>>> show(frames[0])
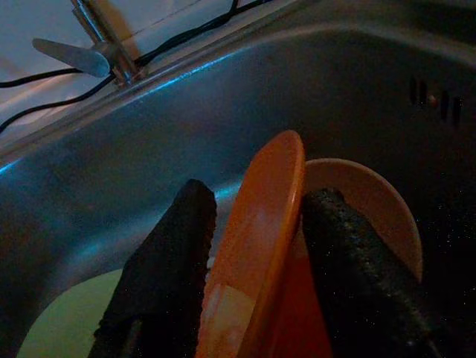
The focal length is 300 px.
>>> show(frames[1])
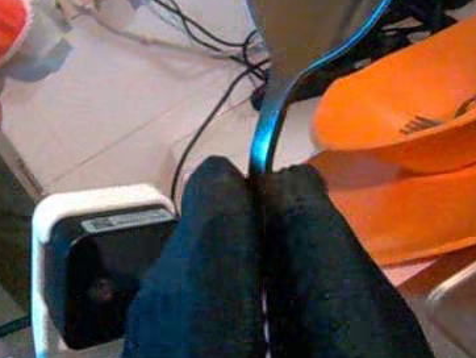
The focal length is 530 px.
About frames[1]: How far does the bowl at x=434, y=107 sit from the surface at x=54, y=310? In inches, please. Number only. 14.1
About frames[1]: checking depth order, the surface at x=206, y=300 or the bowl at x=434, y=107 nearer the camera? surface at x=206, y=300
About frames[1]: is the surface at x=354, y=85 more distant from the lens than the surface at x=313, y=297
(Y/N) Y
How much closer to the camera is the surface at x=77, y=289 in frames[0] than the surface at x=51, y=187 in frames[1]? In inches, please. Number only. 20.1
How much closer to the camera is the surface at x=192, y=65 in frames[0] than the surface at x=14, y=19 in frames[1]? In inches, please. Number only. 16.3
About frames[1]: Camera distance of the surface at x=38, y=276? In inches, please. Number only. 7.1
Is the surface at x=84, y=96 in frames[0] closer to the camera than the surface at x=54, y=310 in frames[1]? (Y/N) N
